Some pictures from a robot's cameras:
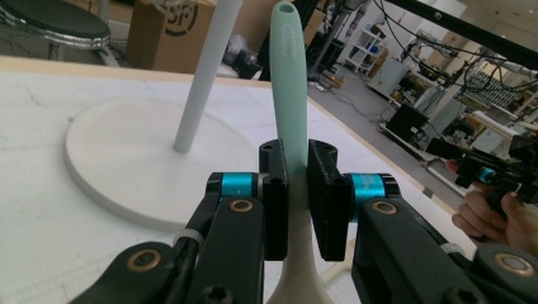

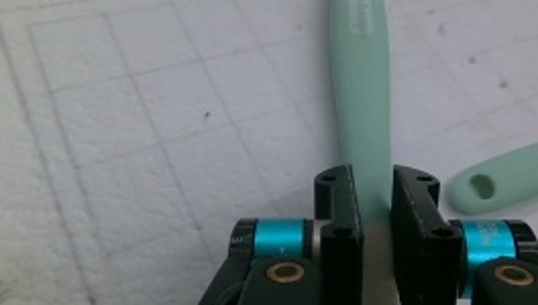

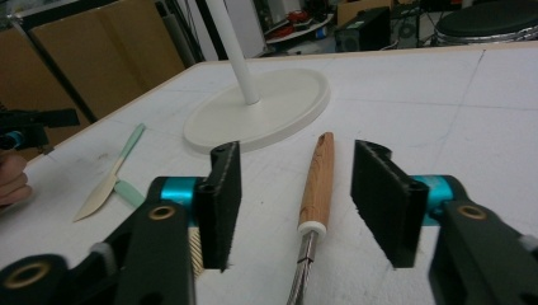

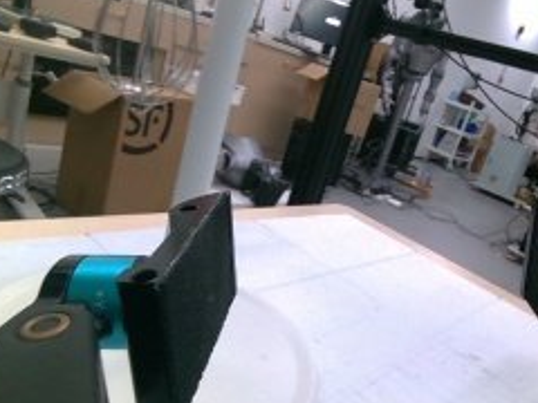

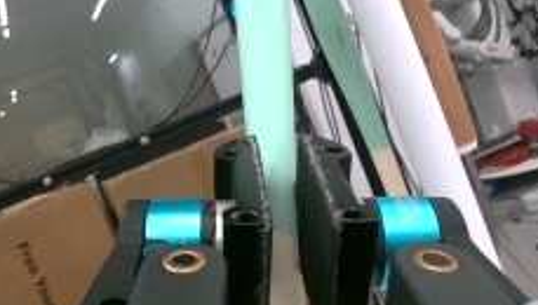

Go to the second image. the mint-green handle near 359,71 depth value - 12 centimetres
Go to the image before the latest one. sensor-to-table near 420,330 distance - 44 centimetres
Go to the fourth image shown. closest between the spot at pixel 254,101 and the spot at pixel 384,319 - the spot at pixel 384,319
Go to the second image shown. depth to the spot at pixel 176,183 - 11 centimetres
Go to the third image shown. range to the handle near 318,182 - 20 centimetres
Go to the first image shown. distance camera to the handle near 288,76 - 11 centimetres
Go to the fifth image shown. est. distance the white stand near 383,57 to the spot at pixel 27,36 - 293 centimetres
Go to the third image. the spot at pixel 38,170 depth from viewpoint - 46 centimetres
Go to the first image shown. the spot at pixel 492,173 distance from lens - 34 centimetres
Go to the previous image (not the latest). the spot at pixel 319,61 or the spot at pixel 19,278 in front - the spot at pixel 19,278
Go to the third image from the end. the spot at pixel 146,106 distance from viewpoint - 57 centimetres
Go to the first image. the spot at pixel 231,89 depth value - 53 centimetres
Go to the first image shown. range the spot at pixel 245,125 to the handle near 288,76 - 33 centimetres
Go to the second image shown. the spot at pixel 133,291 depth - 10 centimetres
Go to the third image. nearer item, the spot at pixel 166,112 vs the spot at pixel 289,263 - the spot at pixel 289,263
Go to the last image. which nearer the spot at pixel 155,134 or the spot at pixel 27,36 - the spot at pixel 155,134
